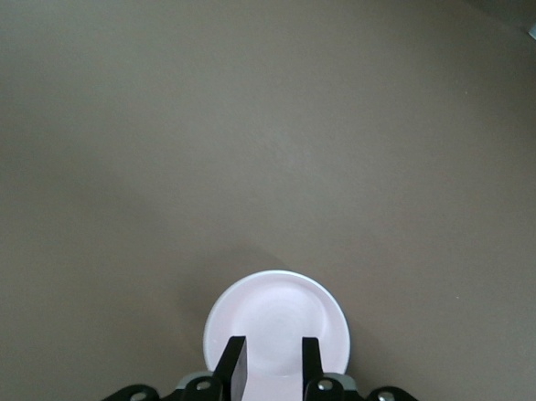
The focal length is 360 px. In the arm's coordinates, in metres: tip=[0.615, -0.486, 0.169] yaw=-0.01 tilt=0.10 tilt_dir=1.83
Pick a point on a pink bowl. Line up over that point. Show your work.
Pink bowl: pixel (274, 306)
Where the gripper would land: (289, 291)
Error right in the image ≈ -0.015 m
Error up in the image ≈ -0.015 m
Image right, in the arm's axes = (cos(yaw), sin(yaw)) = (cos(-0.01), sin(-0.01)) = (1.000, -0.010)
Image up, in the arm's axes = (-sin(yaw), cos(yaw)) = (0.010, 1.000)
Move = error right × image right + error up × image up = -0.015 × (1.000, -0.010) + (-0.015) × (0.010, 1.000) = (-0.015, -0.015) m
New position = tip + move = (0.615, -0.486) + (-0.015, -0.015) = (0.600, -0.501) m
Distance to move = √((-0.015)² + (-0.015)²) = 0.021 m
Lined up before the move (within 0.02 m)? 0.021 ≥ 0.02, so no
